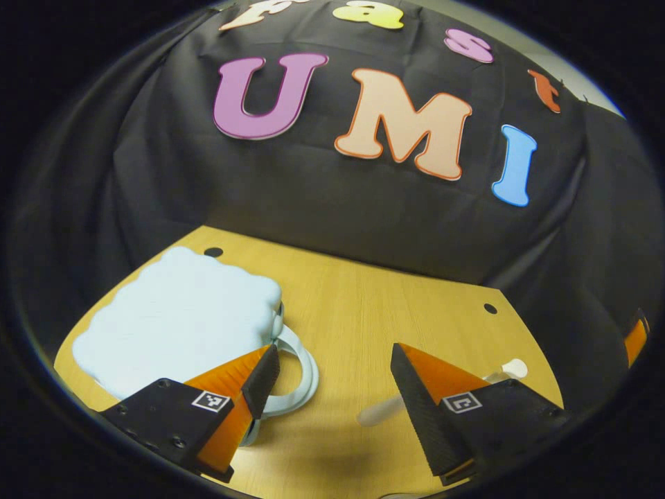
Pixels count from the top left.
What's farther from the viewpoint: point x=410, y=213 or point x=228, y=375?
Point x=410, y=213
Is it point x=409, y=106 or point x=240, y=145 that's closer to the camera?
Point x=409, y=106
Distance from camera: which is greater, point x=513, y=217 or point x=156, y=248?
Point x=156, y=248
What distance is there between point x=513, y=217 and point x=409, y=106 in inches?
19.3 inches
